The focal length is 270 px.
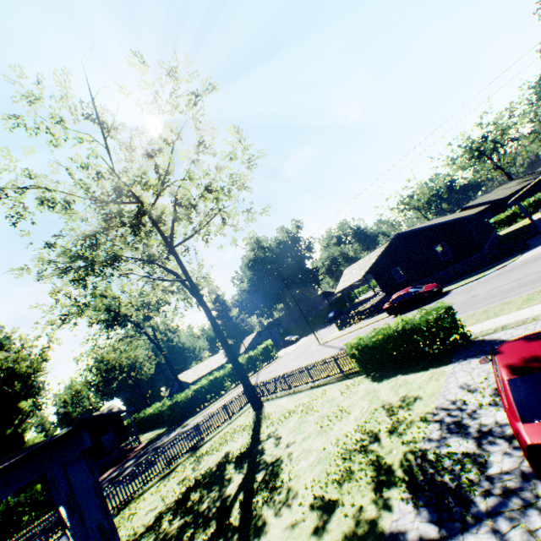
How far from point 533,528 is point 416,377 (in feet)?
22.8

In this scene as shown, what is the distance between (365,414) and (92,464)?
9.31m

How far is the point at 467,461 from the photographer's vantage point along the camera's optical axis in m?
5.58

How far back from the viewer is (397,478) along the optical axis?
6.17m

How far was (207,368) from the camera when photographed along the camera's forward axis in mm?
53531

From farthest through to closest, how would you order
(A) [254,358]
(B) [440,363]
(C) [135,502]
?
(A) [254,358]
(C) [135,502]
(B) [440,363]

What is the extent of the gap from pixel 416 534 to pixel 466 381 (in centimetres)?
524

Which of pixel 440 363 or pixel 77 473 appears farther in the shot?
pixel 440 363

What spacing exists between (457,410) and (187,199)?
64.9 feet

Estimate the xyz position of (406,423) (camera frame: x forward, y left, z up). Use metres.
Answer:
(7.98, -4.00, -4.53)

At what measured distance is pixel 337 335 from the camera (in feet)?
104

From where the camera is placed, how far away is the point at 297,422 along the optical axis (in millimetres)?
12875

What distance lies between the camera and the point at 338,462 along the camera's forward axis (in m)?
8.06

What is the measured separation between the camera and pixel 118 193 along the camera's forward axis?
16.4m

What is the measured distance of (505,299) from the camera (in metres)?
13.4

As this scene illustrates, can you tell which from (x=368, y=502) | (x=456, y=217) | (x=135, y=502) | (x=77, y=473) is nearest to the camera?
(x=77, y=473)

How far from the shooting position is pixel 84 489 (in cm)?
305

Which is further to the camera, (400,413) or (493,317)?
(493,317)

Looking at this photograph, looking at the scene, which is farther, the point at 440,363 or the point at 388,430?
the point at 440,363

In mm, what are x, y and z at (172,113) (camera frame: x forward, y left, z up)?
(18219, 6633, 10561)

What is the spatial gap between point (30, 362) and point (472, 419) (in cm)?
7004

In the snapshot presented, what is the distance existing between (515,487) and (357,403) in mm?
6905

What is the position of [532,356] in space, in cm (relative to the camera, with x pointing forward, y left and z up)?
(489, -474, -155)
